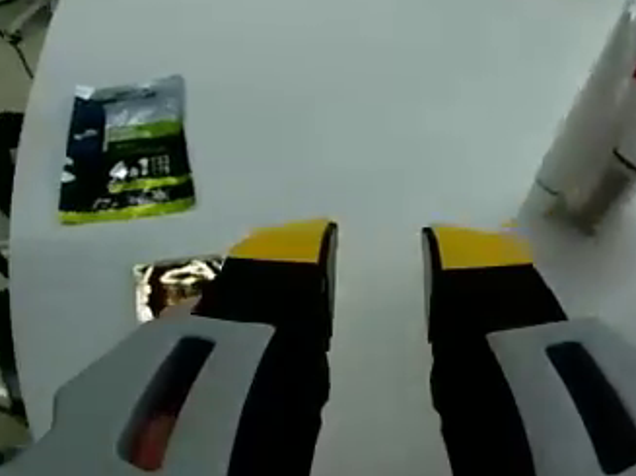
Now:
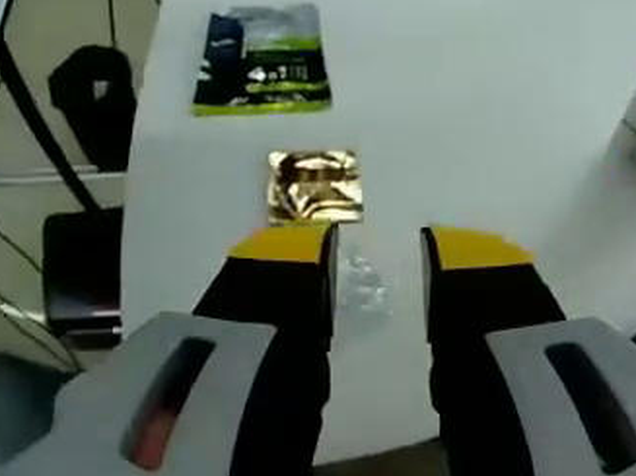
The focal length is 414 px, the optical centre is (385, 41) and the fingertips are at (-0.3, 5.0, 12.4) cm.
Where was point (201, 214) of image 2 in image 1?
[79, 336]
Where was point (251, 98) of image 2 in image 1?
[114, 200]
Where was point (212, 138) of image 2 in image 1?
[80, 251]
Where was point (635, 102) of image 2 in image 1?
[553, 153]
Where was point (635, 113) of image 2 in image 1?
[552, 168]
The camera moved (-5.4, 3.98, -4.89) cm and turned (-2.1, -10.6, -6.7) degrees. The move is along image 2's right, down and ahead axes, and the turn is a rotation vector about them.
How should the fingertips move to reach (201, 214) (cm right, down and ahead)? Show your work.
In image 1: (79, 336)
Lens distortion: too large to triangulate
Depth by eye ≈ 23.7 cm
Right of the camera ≈ -12.2 cm
Down from the camera ≈ 11.5 cm
Offset = (right, down, depth) - fingertips = (-12.2, 11.5, 23.7) - (-0.3, 5.0, 12.4) = (-11.9, 6.5, 11.3) cm
Between the fingers? no
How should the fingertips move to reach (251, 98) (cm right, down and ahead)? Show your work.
In image 1: (114, 200)
Lens distortion: too large to triangulate
Depth by eye ≈ 32.9 cm
Right of the camera ≈ -11.1 cm
Down from the camera ≈ 4.7 cm
Offset = (right, down, depth) - fingertips = (-11.1, 4.7, 32.9) - (-0.3, 5.0, 12.4) = (-10.8, -0.3, 20.5) cm
Between the fingers? no
